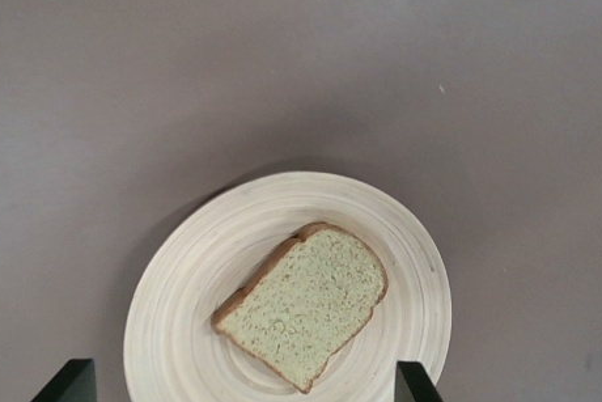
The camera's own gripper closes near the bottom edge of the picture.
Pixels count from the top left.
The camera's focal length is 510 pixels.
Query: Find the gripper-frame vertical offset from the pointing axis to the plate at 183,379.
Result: Move 125 mm down.
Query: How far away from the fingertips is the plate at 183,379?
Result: 317 mm in a straight line.
